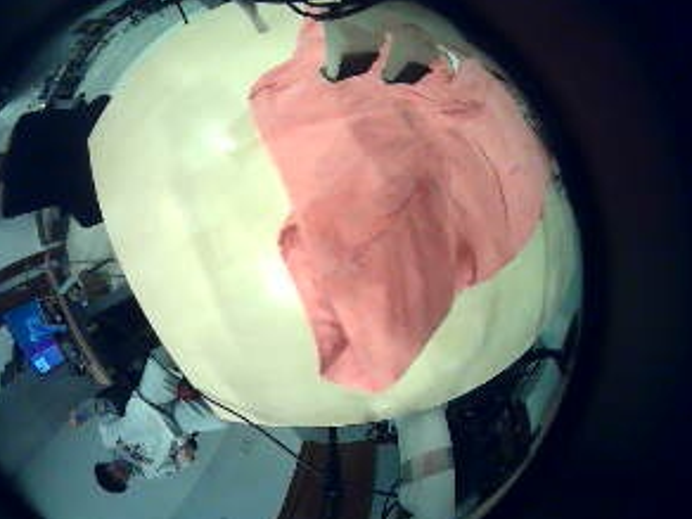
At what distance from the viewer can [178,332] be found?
177mm

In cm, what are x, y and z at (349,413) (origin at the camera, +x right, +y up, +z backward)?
(3.1, -23.8, -23.2)

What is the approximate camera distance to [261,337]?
18.7cm

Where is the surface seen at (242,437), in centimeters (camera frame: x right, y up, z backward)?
(-76.5, -171.8, -97.6)

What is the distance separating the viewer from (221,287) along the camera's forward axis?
16.8cm

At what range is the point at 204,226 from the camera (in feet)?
0.493

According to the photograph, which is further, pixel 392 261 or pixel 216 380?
pixel 216 380

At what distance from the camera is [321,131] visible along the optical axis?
0.125 metres

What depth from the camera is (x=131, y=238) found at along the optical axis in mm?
134

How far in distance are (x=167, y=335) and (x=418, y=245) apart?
37.2cm

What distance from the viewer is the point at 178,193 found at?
0.137 metres

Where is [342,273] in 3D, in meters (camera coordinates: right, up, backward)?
(-0.002, -0.008, -0.106)

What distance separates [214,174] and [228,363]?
265 millimetres

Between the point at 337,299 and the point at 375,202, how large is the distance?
0.068m

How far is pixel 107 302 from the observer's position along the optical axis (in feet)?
1.009

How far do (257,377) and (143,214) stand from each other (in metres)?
0.303

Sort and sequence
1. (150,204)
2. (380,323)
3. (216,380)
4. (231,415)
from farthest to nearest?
(231,415) > (216,380) > (150,204) > (380,323)

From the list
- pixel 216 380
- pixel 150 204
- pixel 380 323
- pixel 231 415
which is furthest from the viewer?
pixel 231 415

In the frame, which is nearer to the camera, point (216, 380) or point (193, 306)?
point (193, 306)

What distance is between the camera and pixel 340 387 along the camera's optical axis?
214 mm

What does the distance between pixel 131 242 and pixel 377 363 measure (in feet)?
1.165

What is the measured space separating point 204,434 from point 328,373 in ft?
7.345
